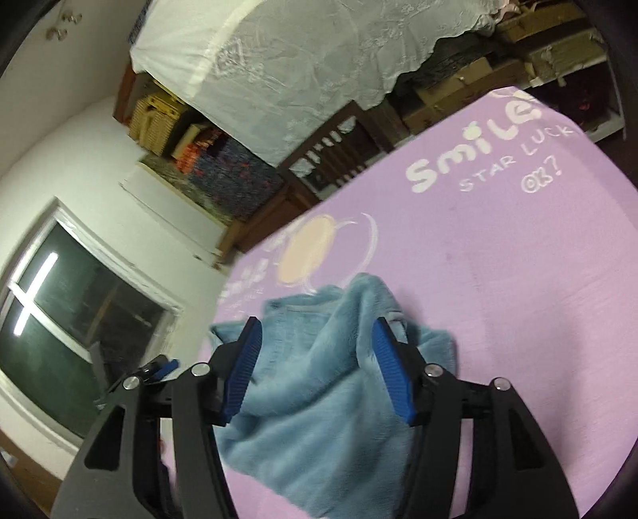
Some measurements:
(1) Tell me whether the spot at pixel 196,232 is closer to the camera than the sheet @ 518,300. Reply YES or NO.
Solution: NO
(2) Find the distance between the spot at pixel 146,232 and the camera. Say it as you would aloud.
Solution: one hundred twenty centimetres
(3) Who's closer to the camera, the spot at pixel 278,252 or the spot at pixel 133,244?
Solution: the spot at pixel 278,252
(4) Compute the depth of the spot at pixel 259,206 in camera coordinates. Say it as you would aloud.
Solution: one hundred forty-nine centimetres
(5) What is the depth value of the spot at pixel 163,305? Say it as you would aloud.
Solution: one hundred twenty-eight centimetres
